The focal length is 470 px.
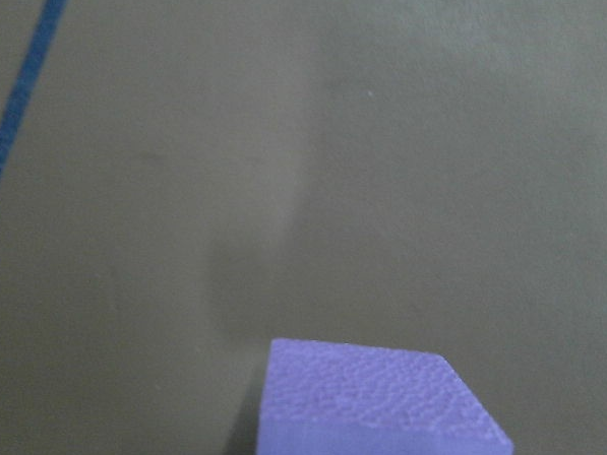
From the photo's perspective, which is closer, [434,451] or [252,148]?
[434,451]

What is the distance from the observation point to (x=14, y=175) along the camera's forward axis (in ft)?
0.736

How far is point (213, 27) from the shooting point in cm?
21.7

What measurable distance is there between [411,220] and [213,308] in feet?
0.325

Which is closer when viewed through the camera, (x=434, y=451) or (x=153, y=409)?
(x=434, y=451)

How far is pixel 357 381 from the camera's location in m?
0.133

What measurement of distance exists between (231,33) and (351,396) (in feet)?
0.556

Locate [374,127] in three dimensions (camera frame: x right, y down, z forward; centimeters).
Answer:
(3.2, -4.5, 21.2)

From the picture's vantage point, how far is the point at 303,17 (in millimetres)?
214

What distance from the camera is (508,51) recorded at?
0.680ft

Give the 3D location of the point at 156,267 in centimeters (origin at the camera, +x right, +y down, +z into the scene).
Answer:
(-6.8, 1.9, 22.0)

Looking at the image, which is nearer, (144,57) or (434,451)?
(434,451)

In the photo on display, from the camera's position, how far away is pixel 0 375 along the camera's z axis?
0.226 meters

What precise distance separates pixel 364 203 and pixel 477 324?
0.243ft

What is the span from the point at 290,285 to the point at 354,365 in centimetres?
7.5

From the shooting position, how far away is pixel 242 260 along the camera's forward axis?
0.217m

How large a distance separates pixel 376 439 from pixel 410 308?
10.9cm

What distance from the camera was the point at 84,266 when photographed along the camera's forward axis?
0.222 metres

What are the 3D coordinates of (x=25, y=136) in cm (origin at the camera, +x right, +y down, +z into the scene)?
(-13.1, -4.3, 22.4)

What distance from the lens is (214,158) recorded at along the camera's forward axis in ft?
0.713

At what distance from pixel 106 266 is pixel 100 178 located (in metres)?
0.041
